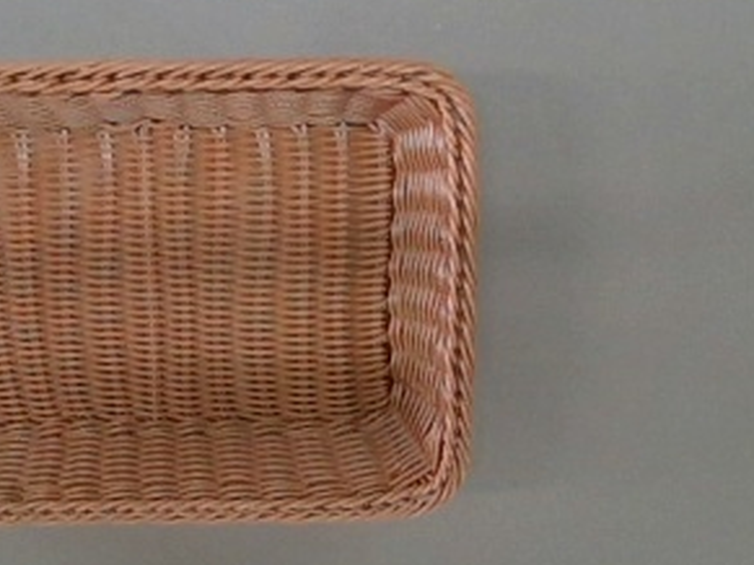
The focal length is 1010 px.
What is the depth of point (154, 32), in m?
0.535
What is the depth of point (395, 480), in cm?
53.9
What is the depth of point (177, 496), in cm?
53.5
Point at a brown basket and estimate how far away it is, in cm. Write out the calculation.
Position in the image: (102, 288)
Opposite edges: (127, 62), (130, 518)
Size in pixels = sqrt((130 - 127)^2 + (518 - 62)^2) = 456 px
Real size ≈ 23.6 cm
Depth = focal length * real size / size in pixels = 1010 * 23.6 / 456 = 52.3 cm
